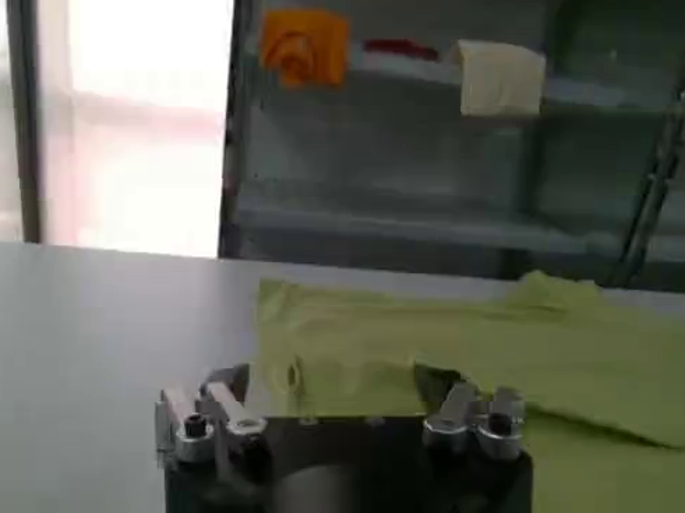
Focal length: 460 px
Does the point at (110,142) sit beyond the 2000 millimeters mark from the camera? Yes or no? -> no
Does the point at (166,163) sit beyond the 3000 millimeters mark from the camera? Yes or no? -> no
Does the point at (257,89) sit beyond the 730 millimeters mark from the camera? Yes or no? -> yes
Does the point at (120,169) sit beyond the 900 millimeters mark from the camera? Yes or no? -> yes
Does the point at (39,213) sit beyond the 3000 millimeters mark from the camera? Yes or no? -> no
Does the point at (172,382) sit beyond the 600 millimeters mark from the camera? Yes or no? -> no
